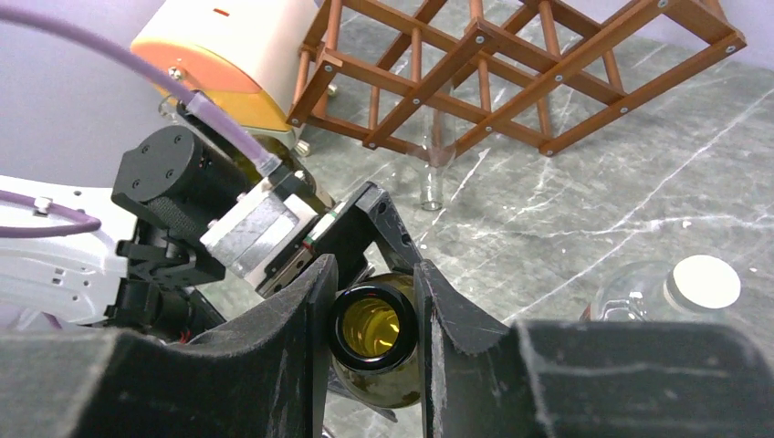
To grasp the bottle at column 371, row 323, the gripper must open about 27 mm.
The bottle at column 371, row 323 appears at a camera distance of 129 mm.
